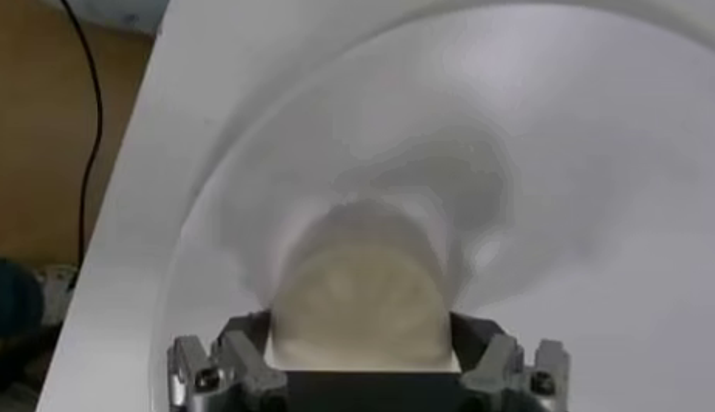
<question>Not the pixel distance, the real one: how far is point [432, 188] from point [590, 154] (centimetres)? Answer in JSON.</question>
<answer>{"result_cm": 7}</answer>
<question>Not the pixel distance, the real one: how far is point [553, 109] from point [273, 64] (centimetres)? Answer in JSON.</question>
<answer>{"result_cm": 13}</answer>
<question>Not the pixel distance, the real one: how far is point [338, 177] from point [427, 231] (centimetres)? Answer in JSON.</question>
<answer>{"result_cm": 5}</answer>
